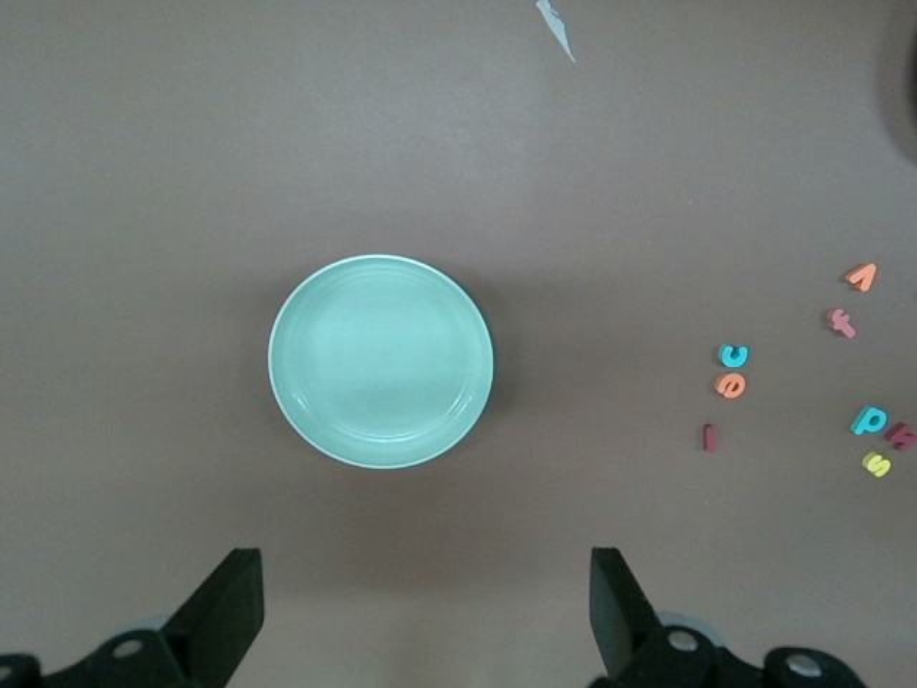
| true width of the green plate @ (380, 351) | 0.20 m |
